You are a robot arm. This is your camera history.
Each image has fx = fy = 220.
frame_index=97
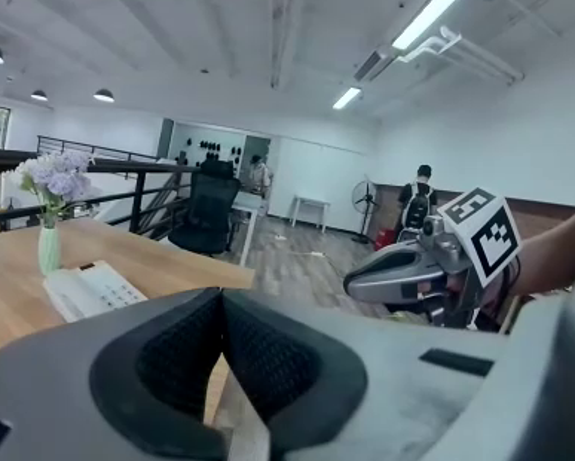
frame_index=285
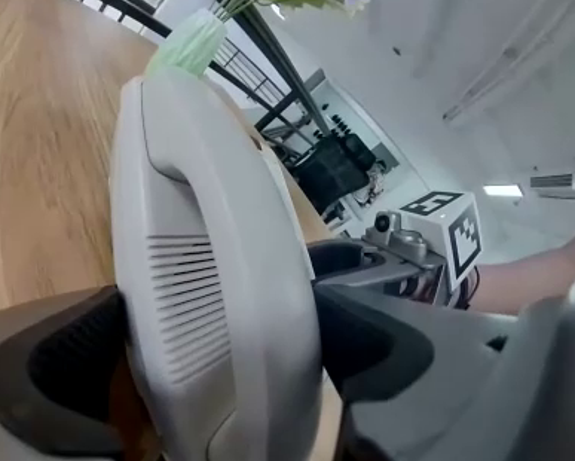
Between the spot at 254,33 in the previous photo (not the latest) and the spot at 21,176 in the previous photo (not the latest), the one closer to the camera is the spot at 21,176 in the previous photo (not the latest).
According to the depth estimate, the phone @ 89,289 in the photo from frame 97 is 0.32 m from the camera.
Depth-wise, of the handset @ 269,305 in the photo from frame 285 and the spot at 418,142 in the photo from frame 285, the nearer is the handset @ 269,305 in the photo from frame 285.
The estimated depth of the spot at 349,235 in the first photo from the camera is 5.86 m.
